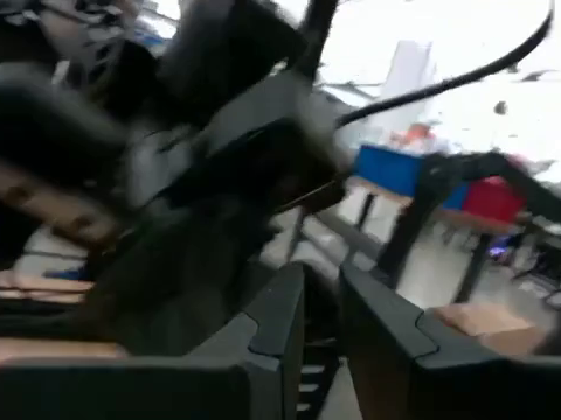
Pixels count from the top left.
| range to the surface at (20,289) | 0.591m. |
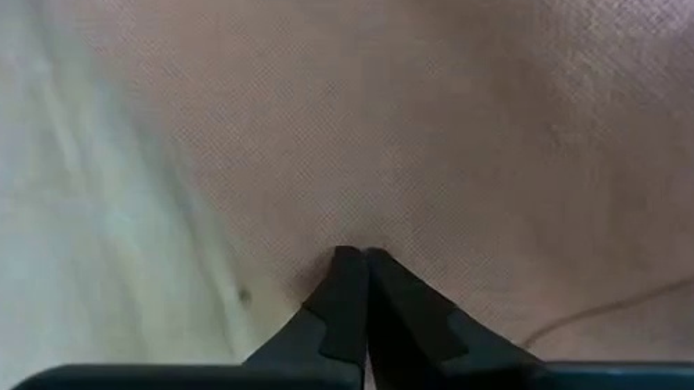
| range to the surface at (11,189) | 0.106m. |
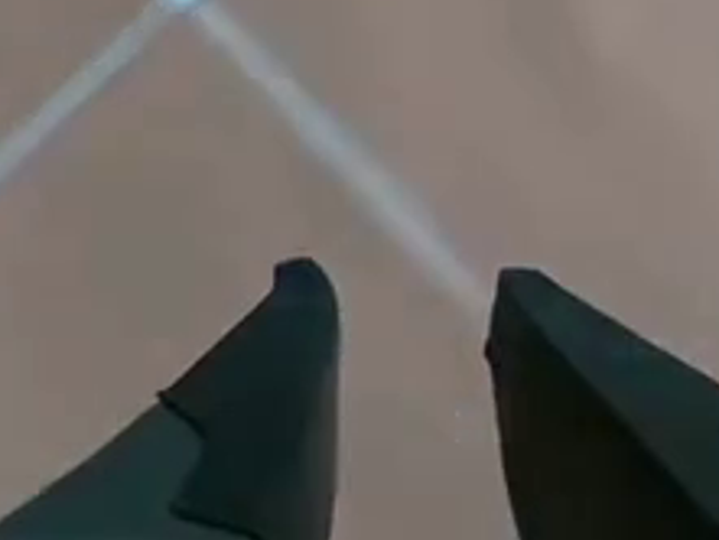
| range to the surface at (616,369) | 0.082m. |
